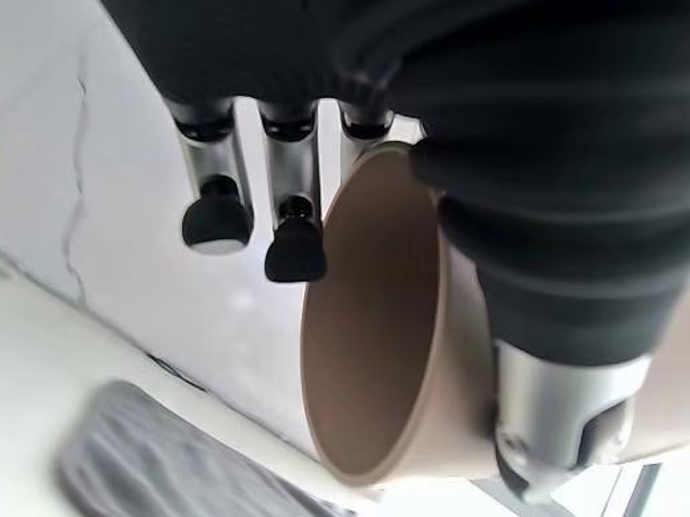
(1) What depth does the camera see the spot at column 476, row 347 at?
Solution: 3.5 in
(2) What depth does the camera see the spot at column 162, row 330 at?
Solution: 25.4 in
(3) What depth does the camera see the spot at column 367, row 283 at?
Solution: 6.6 in
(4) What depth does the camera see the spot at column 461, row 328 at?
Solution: 3.4 in
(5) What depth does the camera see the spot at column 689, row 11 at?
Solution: 1.7 in
